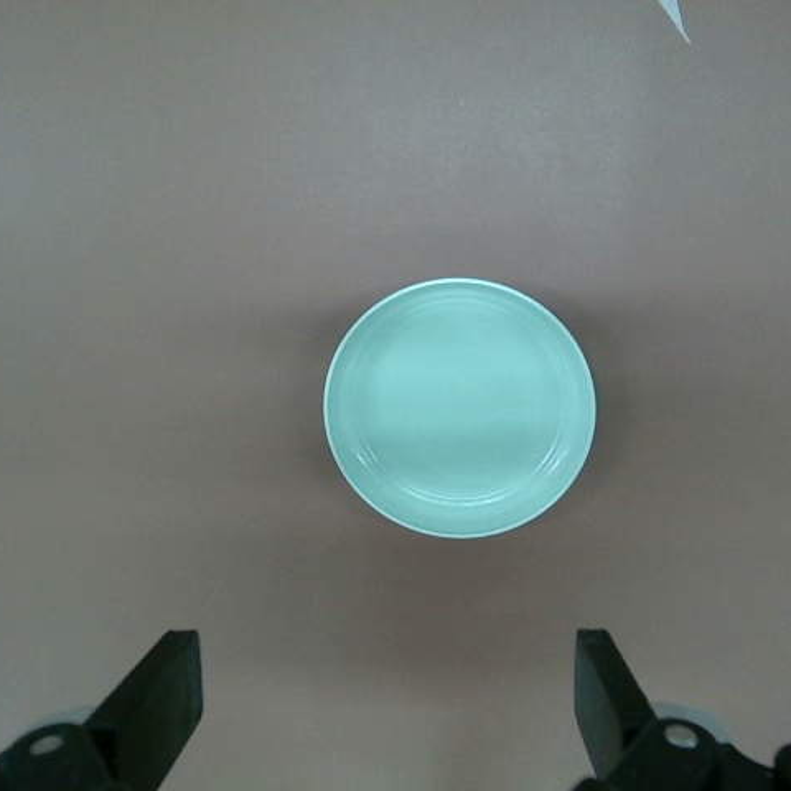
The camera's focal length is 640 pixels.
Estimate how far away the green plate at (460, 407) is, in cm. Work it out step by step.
Physical size ≈ 19.5 cm
Opposite edges: (323, 408), (594, 408)
Apparent size = 594 - 323 = 271 px
Distance from the camera = focal length · physical size / apparent size = 640 · 19.5 / 271 = 46.1 cm
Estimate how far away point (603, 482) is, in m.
0.496
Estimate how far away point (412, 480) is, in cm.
49.8
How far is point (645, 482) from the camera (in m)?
0.493
